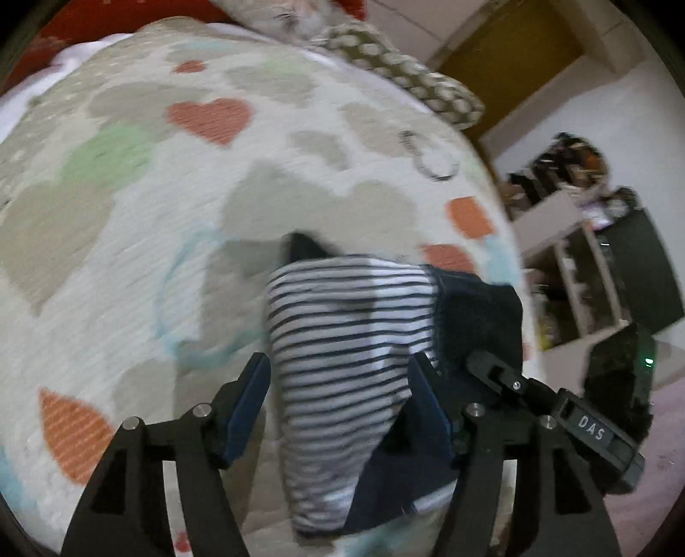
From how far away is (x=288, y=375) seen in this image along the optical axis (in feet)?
0.40

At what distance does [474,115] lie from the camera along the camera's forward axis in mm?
478

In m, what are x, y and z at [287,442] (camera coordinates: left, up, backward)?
(0.027, -0.080, -0.119)

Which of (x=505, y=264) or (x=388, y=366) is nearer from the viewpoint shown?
(x=388, y=366)

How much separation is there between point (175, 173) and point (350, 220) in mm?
147

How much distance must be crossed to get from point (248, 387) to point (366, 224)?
17.3 centimetres

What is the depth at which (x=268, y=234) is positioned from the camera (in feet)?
0.57

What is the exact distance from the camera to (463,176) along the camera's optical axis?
37.2 centimetres

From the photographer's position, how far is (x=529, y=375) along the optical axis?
278 mm

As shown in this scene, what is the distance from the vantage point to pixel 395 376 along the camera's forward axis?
13.3cm

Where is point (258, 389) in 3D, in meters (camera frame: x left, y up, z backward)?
(0.033, -0.040, -0.096)

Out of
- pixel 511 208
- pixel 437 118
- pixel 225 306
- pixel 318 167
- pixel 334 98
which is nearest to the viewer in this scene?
pixel 225 306

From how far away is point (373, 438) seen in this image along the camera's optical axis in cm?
12.1

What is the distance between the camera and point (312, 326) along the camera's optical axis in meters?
0.13

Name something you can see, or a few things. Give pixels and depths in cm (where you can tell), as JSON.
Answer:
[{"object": "pants", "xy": [347, 343], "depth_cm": 12.9}, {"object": "wooden door", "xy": [510, 51]}, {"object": "heart-patterned quilt", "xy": [128, 223], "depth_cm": 12.7}]

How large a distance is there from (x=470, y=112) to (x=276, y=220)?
0.60 m

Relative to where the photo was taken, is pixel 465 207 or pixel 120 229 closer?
pixel 120 229

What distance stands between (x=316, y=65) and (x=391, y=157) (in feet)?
0.80
